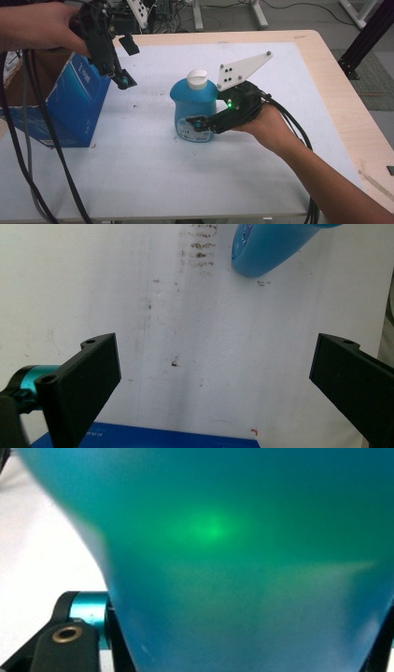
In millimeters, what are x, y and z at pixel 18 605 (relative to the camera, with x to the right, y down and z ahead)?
(-114, 29, 207)

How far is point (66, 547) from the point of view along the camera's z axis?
0.778ft

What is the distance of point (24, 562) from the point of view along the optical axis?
0.23 m

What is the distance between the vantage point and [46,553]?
23.5cm

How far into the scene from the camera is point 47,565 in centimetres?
22.7

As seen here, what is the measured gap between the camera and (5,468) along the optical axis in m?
0.32

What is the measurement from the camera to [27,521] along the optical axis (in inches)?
10.26

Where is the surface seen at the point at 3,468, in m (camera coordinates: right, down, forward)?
(-0.194, -0.092, 0.322)

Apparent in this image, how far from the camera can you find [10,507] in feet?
0.90

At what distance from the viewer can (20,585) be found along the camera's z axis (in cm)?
21.7

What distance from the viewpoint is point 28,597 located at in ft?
0.69

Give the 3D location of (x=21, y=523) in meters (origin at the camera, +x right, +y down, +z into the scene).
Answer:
(-0.141, -0.029, 0.259)
